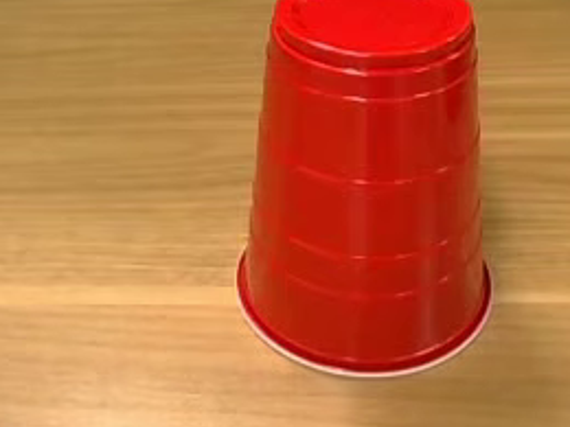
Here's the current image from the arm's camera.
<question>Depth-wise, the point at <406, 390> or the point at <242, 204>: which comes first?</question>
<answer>point at <406, 390></answer>
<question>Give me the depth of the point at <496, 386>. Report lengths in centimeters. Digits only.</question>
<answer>28.8</answer>
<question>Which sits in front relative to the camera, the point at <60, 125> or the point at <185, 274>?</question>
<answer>point at <185, 274></answer>
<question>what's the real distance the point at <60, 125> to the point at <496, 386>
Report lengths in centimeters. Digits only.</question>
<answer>23.9</answer>
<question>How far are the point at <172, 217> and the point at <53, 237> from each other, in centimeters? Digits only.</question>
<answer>4.8</answer>
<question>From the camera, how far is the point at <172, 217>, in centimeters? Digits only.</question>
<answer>35.9</answer>
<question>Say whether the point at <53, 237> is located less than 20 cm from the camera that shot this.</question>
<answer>no</answer>
